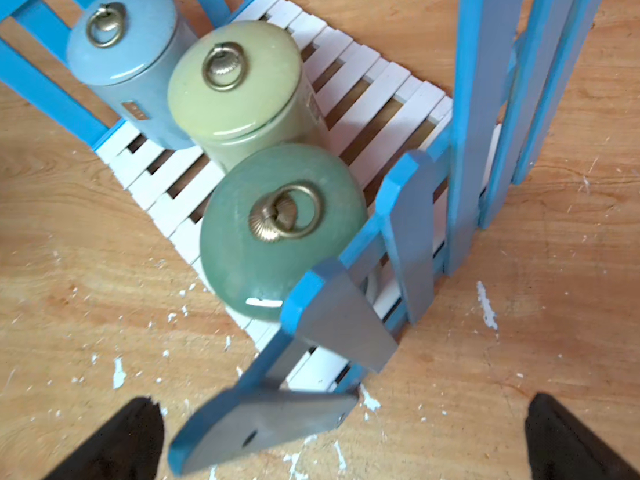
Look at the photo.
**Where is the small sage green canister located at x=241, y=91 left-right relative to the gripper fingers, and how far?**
Left: 5.5 cm.

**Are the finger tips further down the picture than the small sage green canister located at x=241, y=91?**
Yes.

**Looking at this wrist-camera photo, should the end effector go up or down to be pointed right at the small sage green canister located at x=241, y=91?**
Up.

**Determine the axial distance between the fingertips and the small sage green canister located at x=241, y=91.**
~14.7 cm.

